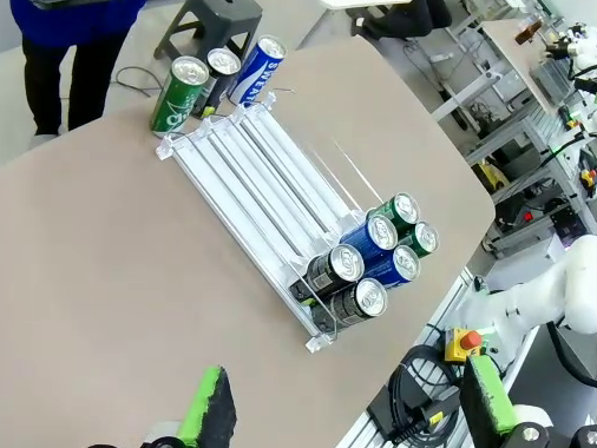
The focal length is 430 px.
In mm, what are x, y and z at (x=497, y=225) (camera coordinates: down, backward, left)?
(-1, -2534, -1268)

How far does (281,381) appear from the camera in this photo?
56.3 centimetres

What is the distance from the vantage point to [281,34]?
242.0 cm

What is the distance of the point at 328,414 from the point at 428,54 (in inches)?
131.69

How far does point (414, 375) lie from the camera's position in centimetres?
87.5

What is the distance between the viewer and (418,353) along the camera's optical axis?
0.90 metres

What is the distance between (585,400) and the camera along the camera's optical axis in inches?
41.75

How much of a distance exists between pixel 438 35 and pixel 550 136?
2216 millimetres

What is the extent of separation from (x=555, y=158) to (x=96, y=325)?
6.252 ft

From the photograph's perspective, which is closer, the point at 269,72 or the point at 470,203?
the point at 269,72

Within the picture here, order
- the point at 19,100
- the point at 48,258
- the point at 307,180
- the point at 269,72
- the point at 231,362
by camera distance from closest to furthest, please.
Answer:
the point at 48,258
the point at 231,362
the point at 269,72
the point at 307,180
the point at 19,100

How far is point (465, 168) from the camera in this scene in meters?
1.04

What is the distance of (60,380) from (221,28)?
1516mm

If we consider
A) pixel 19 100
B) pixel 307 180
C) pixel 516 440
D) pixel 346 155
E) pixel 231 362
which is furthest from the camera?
pixel 19 100

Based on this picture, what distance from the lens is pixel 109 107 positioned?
161.0 cm

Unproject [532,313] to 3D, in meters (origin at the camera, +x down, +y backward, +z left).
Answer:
(0.196, -0.852, -0.530)

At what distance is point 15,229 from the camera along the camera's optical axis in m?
0.46

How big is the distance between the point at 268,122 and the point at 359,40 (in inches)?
18.79

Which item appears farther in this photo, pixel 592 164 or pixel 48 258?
pixel 592 164

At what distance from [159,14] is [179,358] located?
6.642 ft

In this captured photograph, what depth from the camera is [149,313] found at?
1.679 feet

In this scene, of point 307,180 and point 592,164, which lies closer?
point 307,180

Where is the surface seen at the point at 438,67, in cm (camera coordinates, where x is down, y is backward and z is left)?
(-132.6, -330.0, -115.6)
